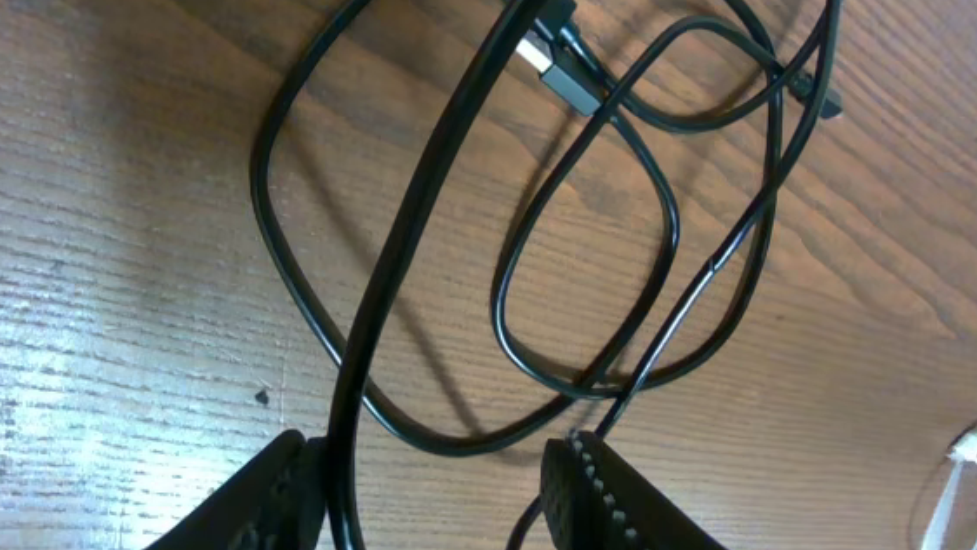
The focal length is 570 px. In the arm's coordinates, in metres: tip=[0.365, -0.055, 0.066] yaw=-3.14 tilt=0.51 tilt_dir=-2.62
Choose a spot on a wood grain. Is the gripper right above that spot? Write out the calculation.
Wood grain: pixel (94, 326)
Spot straight below the gripper: (323, 331)
Error right in the image ≈ -0.056 m
Error up in the image ≈ 0.009 m
Image right, in the arm's axes = (cos(yaw), sin(yaw)) = (cos(-3.14), sin(-3.14)) = (-1.000, -0.002)
Image up, in the arm's axes = (-sin(yaw), cos(yaw)) = (0.002, -1.000)
Move = error right × image right + error up × image up = -0.056 × (-1.000, -0.002) + 0.009 × (0.002, -1.000) = (0.056, -0.009) m
Goal = tip + move = (0.365, -0.055) + (0.056, -0.009) = (0.421, -0.064) m
Length of the move = √(0.056² + (-0.009)²) = 0.057 m
Lined up (within 0.02 m)? 0.057 ≥ 0.02, so no
